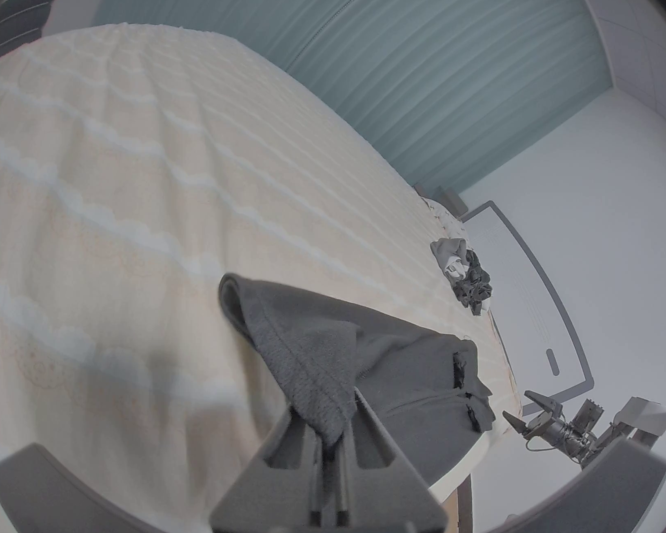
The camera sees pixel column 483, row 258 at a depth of 52.7 inches.
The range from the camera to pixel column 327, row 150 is 18.3 inches.
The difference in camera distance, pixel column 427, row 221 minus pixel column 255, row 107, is 26.7 inches.
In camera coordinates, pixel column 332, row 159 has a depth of 17.7 inches.
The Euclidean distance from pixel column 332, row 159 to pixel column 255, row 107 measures 7.7 inches.
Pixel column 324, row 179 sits 14.0 inches from the camera.
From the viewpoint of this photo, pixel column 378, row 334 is 8.2 inches away.
